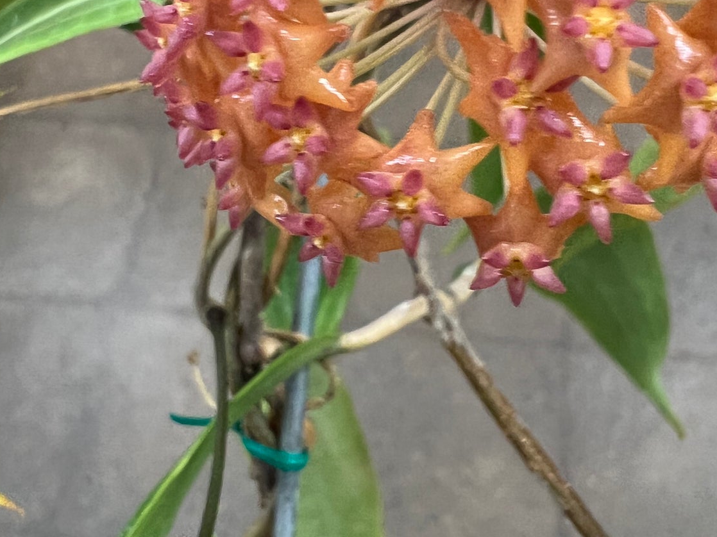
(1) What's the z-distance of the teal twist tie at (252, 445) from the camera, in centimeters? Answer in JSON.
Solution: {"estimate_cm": 24.5}
